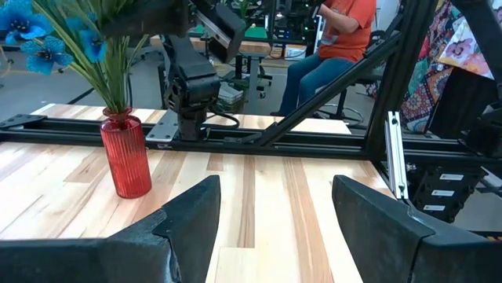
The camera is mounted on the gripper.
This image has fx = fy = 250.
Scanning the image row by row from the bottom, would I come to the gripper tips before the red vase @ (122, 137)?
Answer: yes
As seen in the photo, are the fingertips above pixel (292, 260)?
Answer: yes
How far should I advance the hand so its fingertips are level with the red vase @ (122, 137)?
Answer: roughly 21.5 cm
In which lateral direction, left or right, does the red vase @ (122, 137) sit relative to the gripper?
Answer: left
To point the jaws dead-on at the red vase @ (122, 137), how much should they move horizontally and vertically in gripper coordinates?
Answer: left: 18.1 cm; down: 4.8 cm
